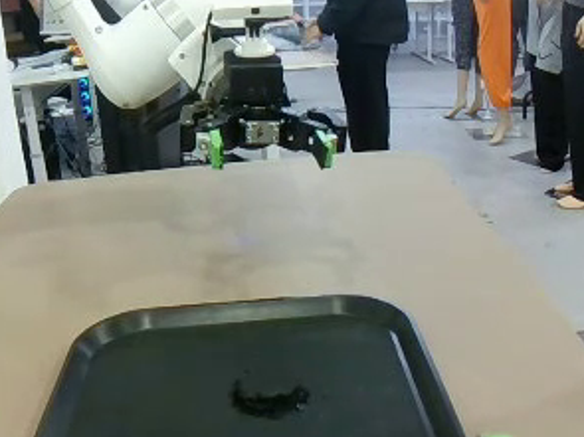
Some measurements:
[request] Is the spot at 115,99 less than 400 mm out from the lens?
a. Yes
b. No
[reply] b
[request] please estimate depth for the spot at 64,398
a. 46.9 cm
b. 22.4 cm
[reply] a
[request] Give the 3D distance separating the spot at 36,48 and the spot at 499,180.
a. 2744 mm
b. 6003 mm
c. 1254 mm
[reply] a
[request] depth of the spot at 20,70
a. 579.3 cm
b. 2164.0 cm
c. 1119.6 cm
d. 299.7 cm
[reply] d
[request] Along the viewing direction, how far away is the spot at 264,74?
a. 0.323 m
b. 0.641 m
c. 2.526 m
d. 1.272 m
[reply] b
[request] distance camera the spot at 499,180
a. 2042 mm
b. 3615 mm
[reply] b
